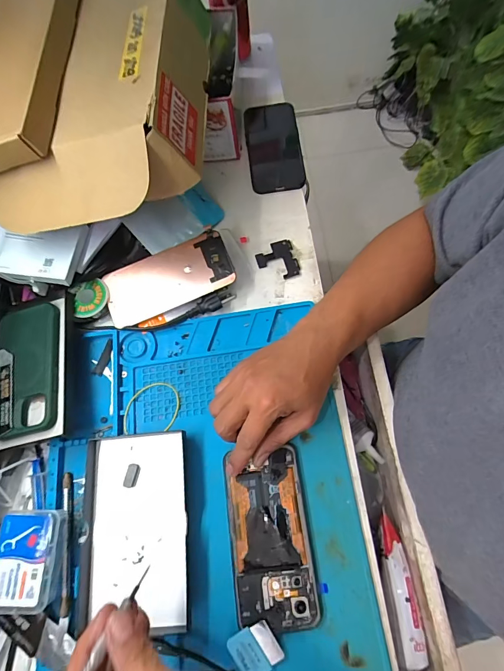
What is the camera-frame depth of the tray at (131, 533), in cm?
35.3
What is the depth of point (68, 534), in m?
0.36
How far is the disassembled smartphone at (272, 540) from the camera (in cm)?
34.8
